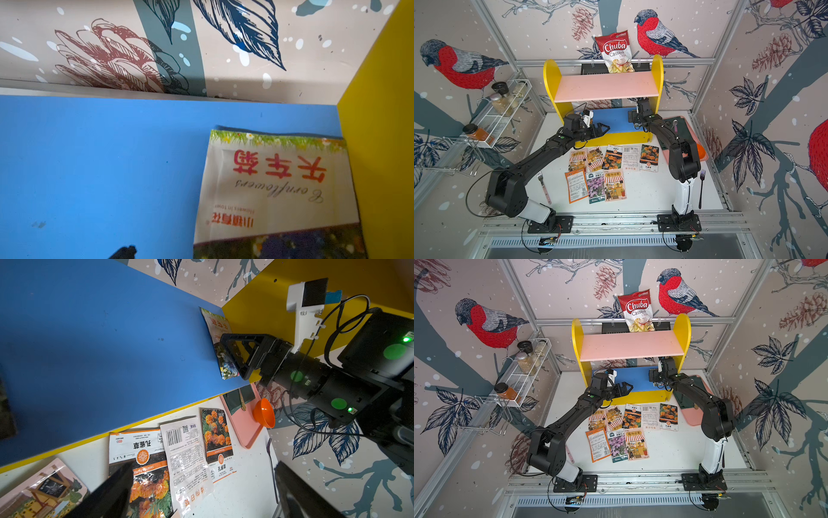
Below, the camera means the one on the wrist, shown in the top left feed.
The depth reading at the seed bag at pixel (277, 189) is 133 mm.
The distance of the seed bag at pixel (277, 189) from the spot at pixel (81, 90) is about 469 mm.
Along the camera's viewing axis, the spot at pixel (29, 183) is 173 mm out.
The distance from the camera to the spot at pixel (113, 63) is 408 mm.
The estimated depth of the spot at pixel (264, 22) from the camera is 287 mm.
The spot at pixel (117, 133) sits 184 mm from the camera.
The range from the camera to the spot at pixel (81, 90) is 467 mm.
